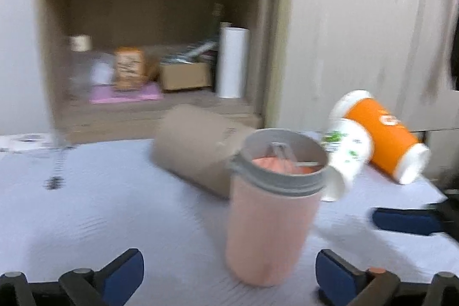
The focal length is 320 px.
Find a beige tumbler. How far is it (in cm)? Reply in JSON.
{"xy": [273, 207], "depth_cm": 18.7}
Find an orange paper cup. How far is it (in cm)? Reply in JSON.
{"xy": [398, 155], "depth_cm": 36.5}
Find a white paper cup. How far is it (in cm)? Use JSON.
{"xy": [349, 144], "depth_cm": 33.3}
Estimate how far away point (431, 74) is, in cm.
74.3
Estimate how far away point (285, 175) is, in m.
0.175
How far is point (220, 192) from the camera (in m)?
0.317
